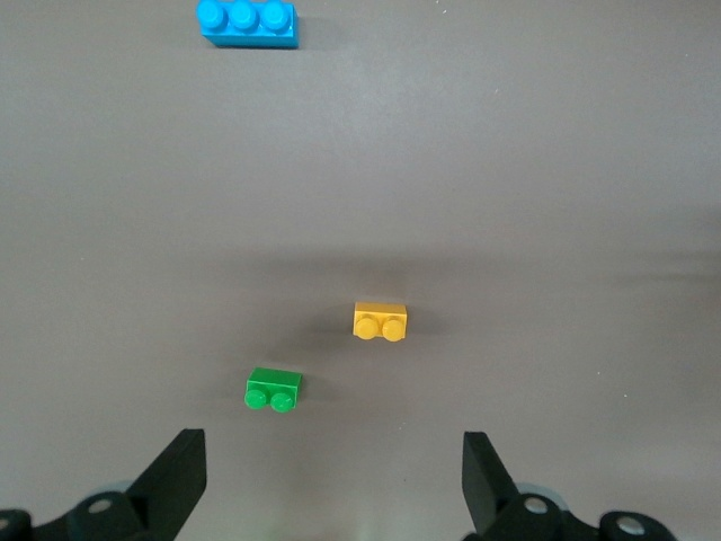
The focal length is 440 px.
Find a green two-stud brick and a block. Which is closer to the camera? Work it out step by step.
Green two-stud brick: pixel (276, 388), depth ≈ 53.6 cm
Block: pixel (241, 23), depth ≈ 43.1 cm
Comparison: 43.1 < 53.6
Closer: block
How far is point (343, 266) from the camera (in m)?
0.54
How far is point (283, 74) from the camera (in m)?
0.49
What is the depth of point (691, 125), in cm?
50.3
